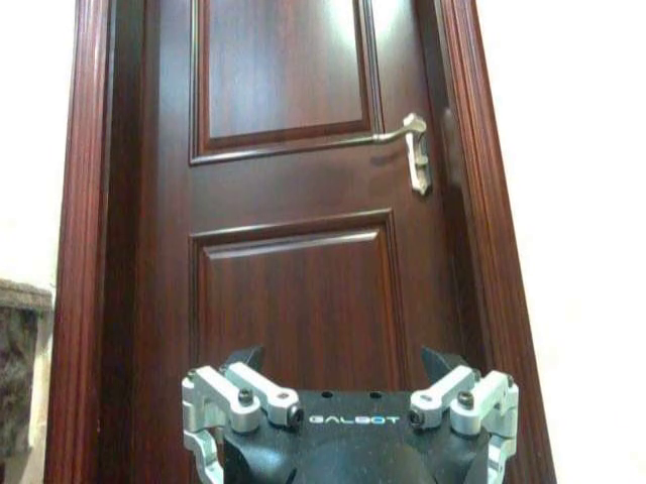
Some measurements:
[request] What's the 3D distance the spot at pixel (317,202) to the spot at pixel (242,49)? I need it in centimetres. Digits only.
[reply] 35.4
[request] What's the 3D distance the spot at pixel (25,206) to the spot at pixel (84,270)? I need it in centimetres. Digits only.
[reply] 20.4
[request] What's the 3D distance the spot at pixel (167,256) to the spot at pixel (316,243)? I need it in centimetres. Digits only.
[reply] 32.8
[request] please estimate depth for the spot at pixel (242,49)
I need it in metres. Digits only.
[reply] 0.812
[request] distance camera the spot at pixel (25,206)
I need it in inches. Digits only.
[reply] 26.3
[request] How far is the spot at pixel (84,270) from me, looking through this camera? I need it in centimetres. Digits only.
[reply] 60.2
